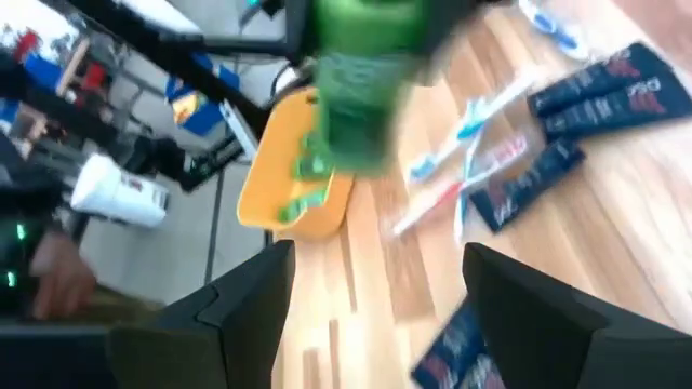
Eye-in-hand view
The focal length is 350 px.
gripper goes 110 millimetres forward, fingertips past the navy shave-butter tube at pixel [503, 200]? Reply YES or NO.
NO
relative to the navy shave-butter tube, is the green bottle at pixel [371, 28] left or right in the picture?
Left
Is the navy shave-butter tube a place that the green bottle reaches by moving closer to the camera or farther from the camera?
Farther
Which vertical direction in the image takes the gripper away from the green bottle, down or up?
Down
